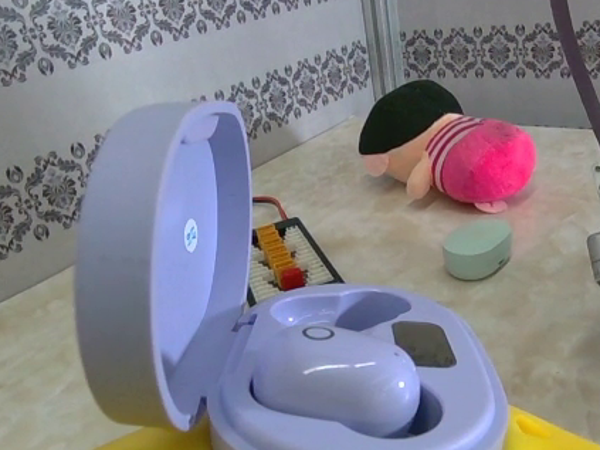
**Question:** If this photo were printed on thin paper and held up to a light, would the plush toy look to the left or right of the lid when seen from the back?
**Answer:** left

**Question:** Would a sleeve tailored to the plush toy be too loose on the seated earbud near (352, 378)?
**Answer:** yes

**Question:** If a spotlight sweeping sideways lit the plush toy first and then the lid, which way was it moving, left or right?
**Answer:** left

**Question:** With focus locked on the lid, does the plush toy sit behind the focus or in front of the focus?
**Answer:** behind the focus

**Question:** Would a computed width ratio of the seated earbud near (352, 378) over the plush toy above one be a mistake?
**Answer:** yes

